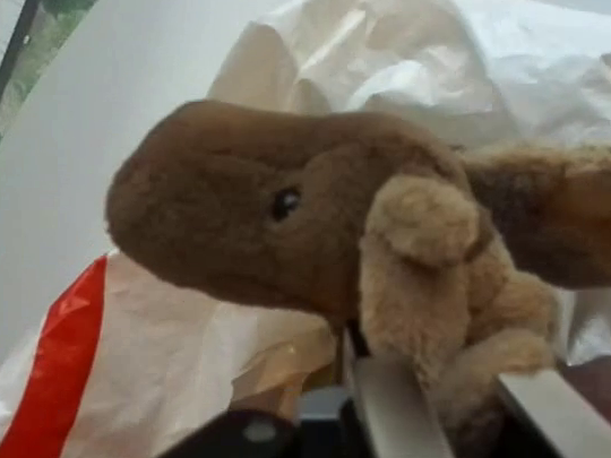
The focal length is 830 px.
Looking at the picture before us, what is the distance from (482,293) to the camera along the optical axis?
13.4cm

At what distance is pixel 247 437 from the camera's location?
11.3cm

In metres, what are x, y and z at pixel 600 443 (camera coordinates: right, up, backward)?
(0.039, -0.029, -0.111)

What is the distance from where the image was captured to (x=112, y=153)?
0.46 metres

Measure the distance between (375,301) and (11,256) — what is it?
1.418 ft

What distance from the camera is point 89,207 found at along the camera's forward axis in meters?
0.47

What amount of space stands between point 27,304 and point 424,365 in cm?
42.6

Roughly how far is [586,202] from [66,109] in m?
0.38

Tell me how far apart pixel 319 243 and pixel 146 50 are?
32.6 cm

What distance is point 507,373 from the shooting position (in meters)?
0.12

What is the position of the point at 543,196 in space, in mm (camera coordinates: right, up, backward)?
(43, 6, -154)

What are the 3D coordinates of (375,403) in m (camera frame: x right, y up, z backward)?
(0.010, -0.024, -0.116)

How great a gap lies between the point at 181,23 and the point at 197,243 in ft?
0.99

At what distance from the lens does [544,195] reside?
0.15 metres

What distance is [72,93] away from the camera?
474mm

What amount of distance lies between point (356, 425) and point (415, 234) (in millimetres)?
30

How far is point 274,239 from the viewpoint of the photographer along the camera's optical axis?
0.15 meters

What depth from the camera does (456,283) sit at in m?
0.13
